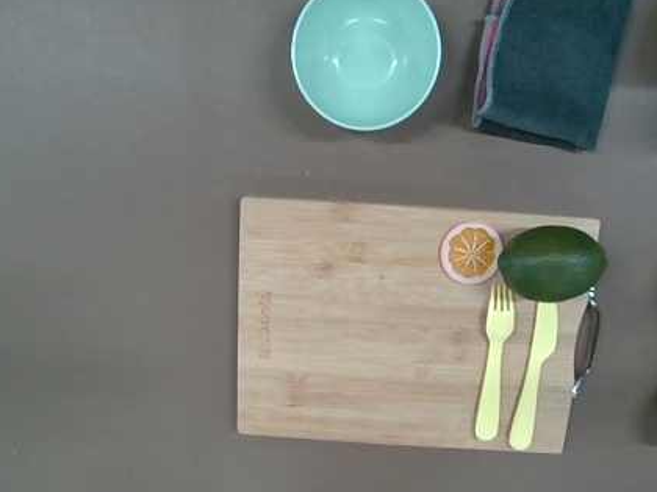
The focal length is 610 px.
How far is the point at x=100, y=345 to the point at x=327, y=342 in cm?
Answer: 23.0 centimeters
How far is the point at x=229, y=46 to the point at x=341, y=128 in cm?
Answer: 12.3 centimeters
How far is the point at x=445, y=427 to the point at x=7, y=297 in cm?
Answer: 45.4 centimeters
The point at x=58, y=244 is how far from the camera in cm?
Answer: 58.9 centimeters
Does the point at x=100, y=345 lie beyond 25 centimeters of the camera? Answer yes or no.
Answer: Yes
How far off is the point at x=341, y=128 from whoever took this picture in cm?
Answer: 55.8 centimeters
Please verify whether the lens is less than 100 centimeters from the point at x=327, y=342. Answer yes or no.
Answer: Yes
